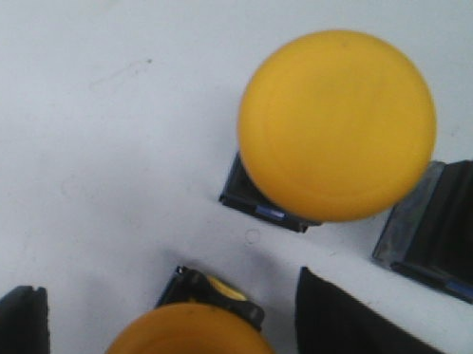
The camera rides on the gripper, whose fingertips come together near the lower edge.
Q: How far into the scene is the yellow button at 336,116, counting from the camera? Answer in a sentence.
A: The distance from the camera to the yellow button at 336,116 comes out to 3.6 in.
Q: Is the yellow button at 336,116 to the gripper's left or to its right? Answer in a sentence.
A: The side of the gripper that the yellow button at 336,116 is on is the right.
